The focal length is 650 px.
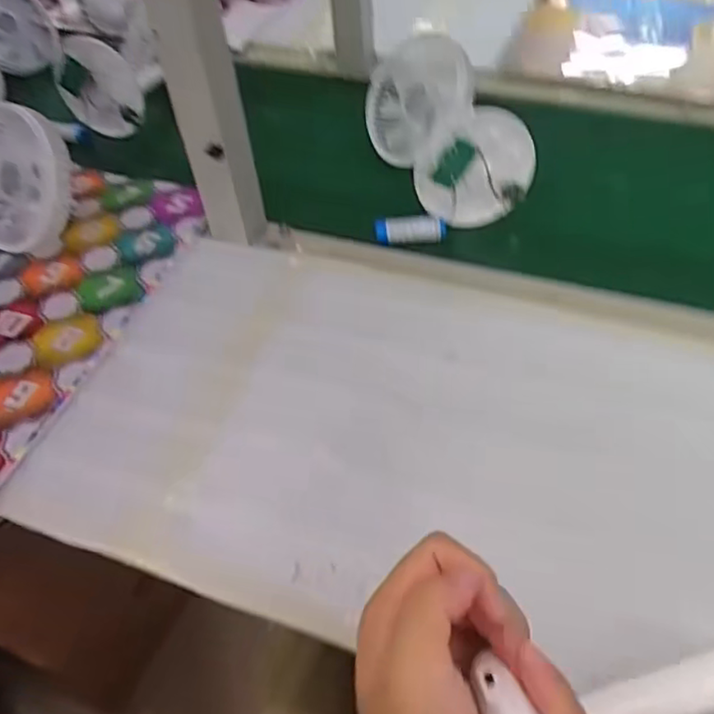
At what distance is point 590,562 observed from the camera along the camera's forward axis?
59.6 centimetres

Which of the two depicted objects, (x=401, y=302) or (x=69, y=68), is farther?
(x=69, y=68)

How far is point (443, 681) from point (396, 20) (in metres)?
0.873

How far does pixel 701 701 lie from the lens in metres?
0.255

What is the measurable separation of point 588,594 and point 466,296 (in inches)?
11.62

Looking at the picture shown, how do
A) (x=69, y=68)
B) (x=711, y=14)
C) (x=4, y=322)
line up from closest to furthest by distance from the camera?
(x=4, y=322) → (x=69, y=68) → (x=711, y=14)

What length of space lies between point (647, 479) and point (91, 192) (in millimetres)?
617

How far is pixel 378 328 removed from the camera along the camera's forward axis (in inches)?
23.69

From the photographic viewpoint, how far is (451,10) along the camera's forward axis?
907mm

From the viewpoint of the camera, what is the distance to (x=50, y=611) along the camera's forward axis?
3.021ft

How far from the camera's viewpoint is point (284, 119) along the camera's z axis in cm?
75.5

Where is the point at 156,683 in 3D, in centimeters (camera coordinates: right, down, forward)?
(-33.9, 55.3, 110.6)

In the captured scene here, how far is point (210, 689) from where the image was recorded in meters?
1.146

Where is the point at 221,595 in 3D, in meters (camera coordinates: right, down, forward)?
(-0.094, 0.166, 0.453)

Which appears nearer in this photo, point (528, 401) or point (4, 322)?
point (4, 322)

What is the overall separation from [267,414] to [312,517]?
0.091 metres

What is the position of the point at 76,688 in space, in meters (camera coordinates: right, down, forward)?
(-0.428, 0.505, 0.997)

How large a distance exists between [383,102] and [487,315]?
0.275m

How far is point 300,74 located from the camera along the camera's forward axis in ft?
2.825

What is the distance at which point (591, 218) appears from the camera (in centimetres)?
69.1

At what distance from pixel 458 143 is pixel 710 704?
45.8 cm

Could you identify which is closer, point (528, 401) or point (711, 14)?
point (528, 401)

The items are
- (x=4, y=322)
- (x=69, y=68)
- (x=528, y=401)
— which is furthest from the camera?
(x=69, y=68)
